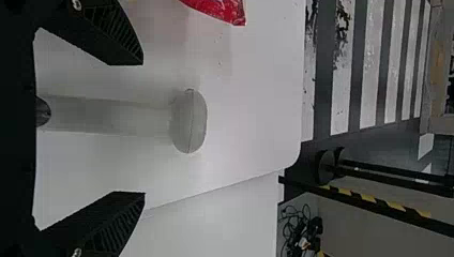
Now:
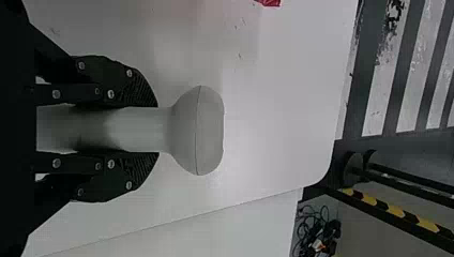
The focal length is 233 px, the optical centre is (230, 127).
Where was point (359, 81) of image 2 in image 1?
[321, 85]
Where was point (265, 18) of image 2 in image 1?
[235, 35]
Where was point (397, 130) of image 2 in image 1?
[360, 126]
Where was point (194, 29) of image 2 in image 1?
[182, 46]
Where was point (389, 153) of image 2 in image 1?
[356, 148]
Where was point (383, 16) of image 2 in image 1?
[334, 27]
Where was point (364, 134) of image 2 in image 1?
[332, 133]
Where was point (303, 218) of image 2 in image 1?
[287, 219]
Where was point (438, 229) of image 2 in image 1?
[405, 209]
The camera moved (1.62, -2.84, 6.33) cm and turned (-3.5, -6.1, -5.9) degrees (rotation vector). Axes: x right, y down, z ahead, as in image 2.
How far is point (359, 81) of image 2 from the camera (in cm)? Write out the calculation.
In image 1: (321, 85)
Lens distortion: small
Without the rotation = (321, 85) rotated by (3.5, 6.1, 5.9) degrees = (357, 79)
Parallax in x = 357 - 359 = -2 px, too small to triangulate
Depth ≈ 184.2 cm
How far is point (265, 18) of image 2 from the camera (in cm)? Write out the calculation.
In image 1: (235, 35)
Lens distortion: small
Without the rotation = (235, 35) rotated by (3.5, 6.1, 5.9) degrees = (271, 19)
Parallax in x = 271 - 265 = 6 px, too small to triangulate
Depth ≈ 26.2 cm
